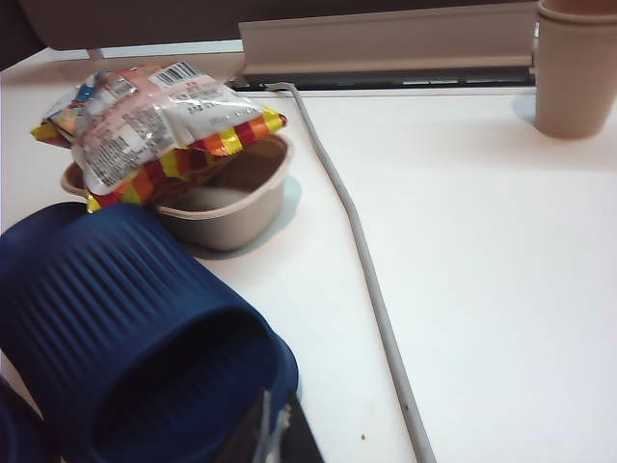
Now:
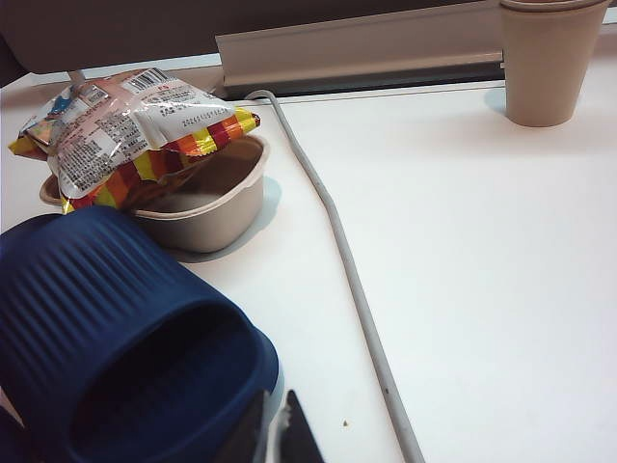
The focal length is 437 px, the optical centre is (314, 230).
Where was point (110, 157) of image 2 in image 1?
[137, 154]
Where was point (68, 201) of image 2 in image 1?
[93, 196]
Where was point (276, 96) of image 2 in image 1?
[298, 89]
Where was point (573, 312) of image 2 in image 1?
[596, 338]
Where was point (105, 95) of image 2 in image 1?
[133, 88]
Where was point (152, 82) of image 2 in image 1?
[180, 77]
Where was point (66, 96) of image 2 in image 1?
[90, 84]
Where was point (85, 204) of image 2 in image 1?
[110, 201]
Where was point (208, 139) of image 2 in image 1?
[234, 138]
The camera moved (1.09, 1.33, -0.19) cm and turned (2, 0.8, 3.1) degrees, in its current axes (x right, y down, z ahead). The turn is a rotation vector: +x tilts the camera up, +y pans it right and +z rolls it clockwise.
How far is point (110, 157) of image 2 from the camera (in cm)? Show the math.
Match in image 1: (137, 154)
Lens distortion: small
Without the rotation = (137, 154) rotated by (-2, -0.8, -3.1) degrees = (127, 179)
Shift in y = 179 - 157 = 22 px
Pixels from centre = 179 - 230 = -51 px
Depth = (focal length * move down - pixels from centre * move ahead) / shift = (437 * 1.33 - (-51) * (-0.19)) / 22 = (581.21 - 9.69) / 22 = 571.52 / 22 = 26.0 cm
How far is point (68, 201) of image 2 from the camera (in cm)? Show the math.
Match in image 1: (93, 196)
Lens distortion: small
Without the rotation = (93, 196) rotated by (-2, -0.8, -3.1) degrees = (85, 223)
Shift in y = 223 - 201 = 22 px
Pixels from centre = 223 - 230 = -7 px
Depth = (focal length * move down - pixels from centre * move ahead) / shift = (437 * 1.33 - (-7) * (-0.19)) / 22 = (581.21 - 1.33) / 22 = 579.88 / 22 = 26.4 cm
